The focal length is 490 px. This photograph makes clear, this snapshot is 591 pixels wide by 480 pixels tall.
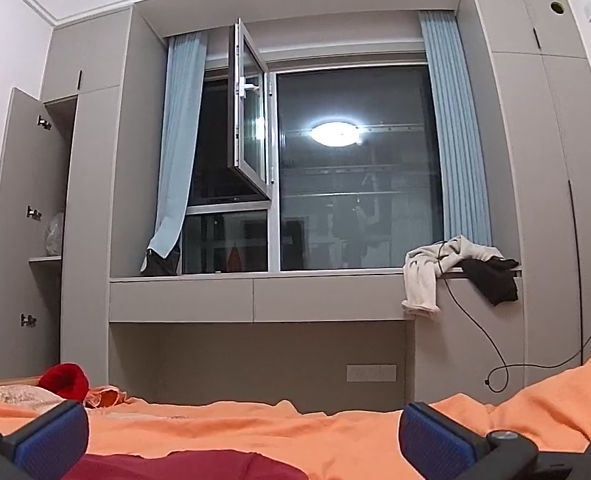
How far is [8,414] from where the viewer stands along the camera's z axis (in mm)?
653

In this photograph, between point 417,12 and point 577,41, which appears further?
point 417,12

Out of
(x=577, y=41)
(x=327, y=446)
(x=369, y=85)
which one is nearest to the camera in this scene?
(x=327, y=446)

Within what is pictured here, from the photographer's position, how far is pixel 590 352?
1.662 m

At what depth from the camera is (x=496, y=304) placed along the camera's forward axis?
5.812ft

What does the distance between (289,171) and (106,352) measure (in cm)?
145.5

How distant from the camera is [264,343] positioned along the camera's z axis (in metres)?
2.395

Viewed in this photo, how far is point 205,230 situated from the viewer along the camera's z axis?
9.148 ft

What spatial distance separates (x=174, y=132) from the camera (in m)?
2.546

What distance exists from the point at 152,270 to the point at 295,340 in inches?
30.64

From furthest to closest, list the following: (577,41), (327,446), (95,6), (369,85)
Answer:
1. (369,85)
2. (95,6)
3. (577,41)
4. (327,446)

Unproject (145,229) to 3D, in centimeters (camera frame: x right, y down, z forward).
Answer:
(-75.9, -6.1, 239.4)

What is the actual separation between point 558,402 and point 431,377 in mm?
1271

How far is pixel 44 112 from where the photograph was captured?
2307 mm

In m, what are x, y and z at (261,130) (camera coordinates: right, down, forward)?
(-0.185, -0.610, 2.667)

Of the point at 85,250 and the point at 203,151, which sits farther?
the point at 203,151

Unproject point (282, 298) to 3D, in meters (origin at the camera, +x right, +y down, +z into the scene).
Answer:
(-0.053, 0.232, 1.924)

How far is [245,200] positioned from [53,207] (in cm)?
106.0

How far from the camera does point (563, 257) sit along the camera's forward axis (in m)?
1.759

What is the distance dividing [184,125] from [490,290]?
5.749ft

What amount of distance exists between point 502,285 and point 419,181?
1.104 meters

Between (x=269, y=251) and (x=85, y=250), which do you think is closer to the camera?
(x=85, y=250)

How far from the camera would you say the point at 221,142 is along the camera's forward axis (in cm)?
277.5
